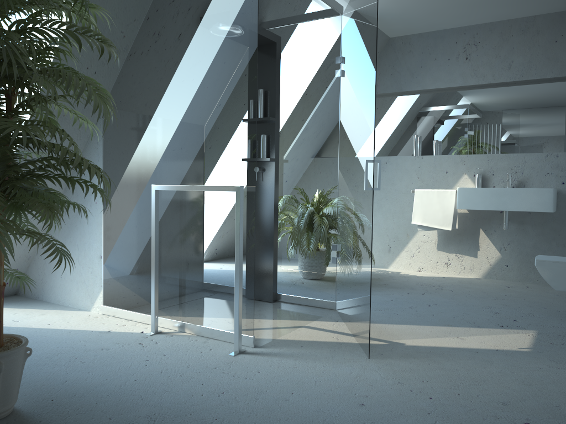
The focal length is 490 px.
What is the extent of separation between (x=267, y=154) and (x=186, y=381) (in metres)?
1.94

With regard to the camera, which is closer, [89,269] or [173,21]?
[173,21]

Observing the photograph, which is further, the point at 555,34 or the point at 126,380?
the point at 555,34

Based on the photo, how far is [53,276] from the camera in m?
3.52

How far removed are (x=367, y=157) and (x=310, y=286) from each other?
4.35 feet

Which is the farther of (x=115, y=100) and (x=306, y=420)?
(x=115, y=100)

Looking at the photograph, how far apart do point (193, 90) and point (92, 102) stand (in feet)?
2.54

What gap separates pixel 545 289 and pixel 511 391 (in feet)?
8.68

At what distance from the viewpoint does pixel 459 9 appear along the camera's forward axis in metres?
4.43

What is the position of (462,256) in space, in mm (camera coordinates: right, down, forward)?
(1816, 449, 4947)

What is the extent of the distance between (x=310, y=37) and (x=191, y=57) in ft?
3.56

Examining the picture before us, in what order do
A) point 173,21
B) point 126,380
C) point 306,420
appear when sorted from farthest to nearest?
1. point 173,21
2. point 126,380
3. point 306,420

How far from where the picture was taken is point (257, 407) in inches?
74.7

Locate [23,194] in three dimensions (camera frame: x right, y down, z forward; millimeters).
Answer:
(-895, -62, 1691)

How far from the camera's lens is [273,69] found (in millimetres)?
3605

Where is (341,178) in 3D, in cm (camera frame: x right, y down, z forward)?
(39, -23, 331)

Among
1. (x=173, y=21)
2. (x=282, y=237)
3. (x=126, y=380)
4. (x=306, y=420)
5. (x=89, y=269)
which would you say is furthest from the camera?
(x=282, y=237)

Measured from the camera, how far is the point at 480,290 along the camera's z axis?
13.9ft

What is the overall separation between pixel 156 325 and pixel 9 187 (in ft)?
4.53

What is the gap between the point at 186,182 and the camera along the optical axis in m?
2.83

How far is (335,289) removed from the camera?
11.4 ft

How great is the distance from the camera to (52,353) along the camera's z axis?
248 cm

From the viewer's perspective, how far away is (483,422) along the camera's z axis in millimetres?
1804
